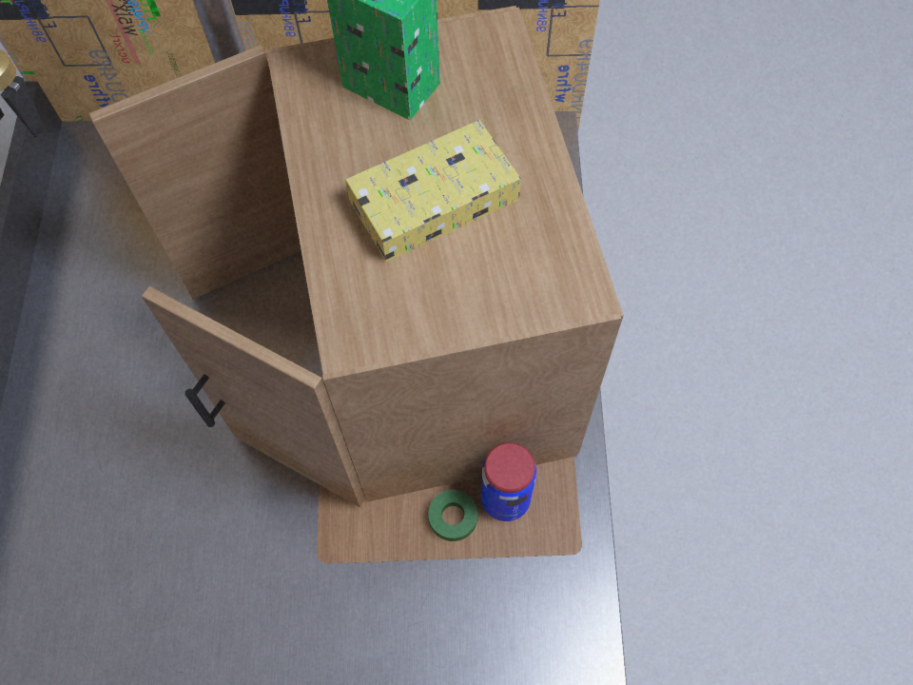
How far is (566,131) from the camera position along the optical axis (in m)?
1.591

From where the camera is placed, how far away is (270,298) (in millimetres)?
1457

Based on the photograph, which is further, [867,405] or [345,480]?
[867,405]

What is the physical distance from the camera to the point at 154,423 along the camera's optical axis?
1.368m

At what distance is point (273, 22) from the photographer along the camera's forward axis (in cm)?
141.4

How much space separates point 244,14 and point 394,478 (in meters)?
0.733

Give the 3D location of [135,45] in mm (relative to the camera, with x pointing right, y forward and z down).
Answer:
(-503, 1453, -466)

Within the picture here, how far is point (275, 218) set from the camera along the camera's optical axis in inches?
54.56

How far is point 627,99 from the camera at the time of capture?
2.760 metres

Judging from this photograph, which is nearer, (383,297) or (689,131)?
(383,297)

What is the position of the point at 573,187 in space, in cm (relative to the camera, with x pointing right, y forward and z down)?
(12.8, 101.8, -17.0)

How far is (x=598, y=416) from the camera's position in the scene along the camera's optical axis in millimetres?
1364

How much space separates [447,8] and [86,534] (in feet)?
3.039

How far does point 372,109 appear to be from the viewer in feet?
3.504

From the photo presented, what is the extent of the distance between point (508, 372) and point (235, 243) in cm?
57.2

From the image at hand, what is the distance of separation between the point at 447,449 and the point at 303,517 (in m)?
0.258

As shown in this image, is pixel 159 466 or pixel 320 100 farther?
pixel 159 466
